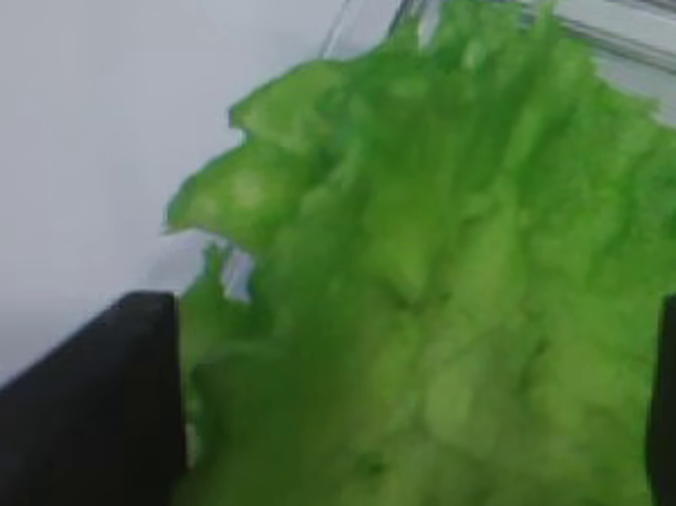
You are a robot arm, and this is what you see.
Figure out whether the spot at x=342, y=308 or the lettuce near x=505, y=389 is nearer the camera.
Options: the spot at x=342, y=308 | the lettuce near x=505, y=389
the spot at x=342, y=308
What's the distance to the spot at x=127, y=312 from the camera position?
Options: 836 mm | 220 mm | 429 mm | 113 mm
113 mm
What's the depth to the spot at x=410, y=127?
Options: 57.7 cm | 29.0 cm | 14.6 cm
14.6 cm
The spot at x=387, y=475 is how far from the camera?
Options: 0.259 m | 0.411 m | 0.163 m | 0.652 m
0.163 m
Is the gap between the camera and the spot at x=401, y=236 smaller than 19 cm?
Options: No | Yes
Yes
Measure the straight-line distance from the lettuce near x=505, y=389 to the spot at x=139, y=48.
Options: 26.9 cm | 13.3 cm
13.3 cm
